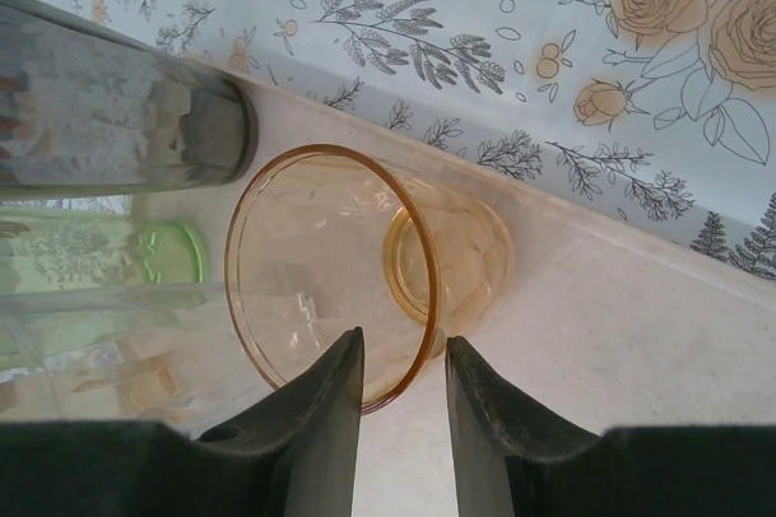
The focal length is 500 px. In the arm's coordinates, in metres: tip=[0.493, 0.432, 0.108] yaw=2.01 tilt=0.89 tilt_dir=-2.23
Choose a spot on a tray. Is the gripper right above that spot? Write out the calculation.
Tray: pixel (612, 345)
Going straight down, the gripper lands at: (500, 305)
Error right in the image ≈ 0.047 m
Error up in the image ≈ -0.012 m
Image right, in the arm's axes = (cos(yaw), sin(yaw)) = (cos(2.01), sin(2.01)) = (-0.425, 0.905)
Image up, in the arm's axes = (-sin(yaw), cos(yaw)) = (-0.905, -0.425)
Move = error right × image right + error up × image up = 0.047 × (-0.425, 0.905) + (-0.012) × (-0.905, -0.425) = (-0.009, 0.048) m
Target = tip + move = (0.493, 0.432) + (-0.009, 0.048) = (0.484, 0.480) m
Length of the move = √((-0.009)² + 0.048²) = 0.049 m
Lined up (within 0.02 m)? 0.049 ≥ 0.02, so no
